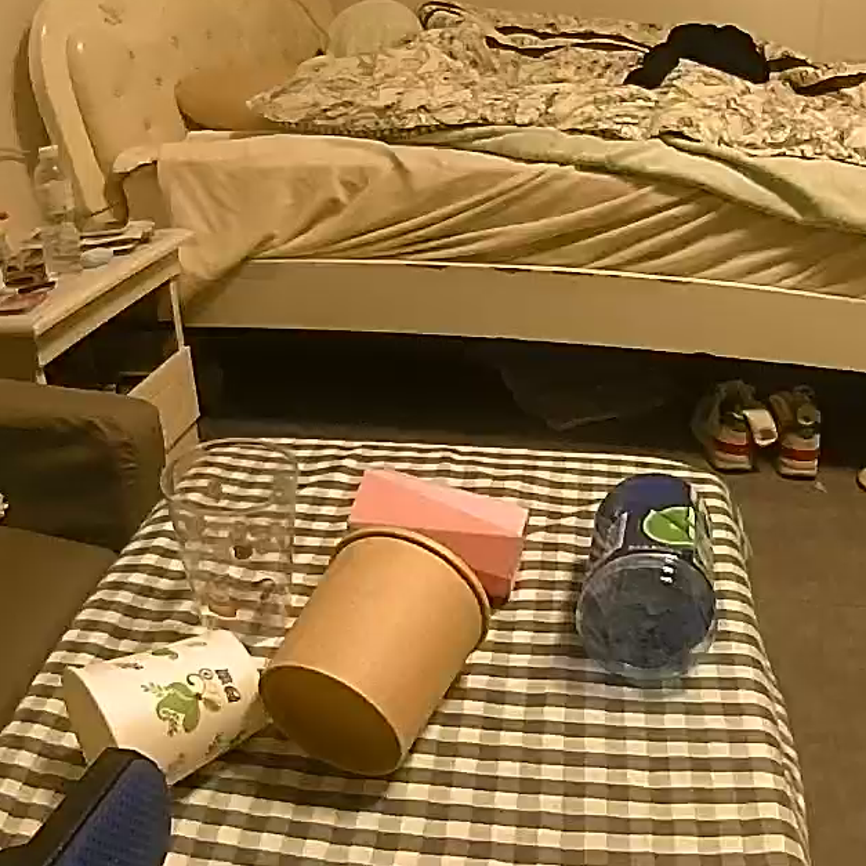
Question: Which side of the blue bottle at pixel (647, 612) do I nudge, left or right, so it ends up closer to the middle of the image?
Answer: right

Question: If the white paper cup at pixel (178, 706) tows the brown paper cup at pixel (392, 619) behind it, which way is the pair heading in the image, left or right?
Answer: left

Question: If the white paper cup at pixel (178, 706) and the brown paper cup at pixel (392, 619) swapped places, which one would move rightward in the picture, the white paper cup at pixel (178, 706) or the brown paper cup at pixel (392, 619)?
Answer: the white paper cup

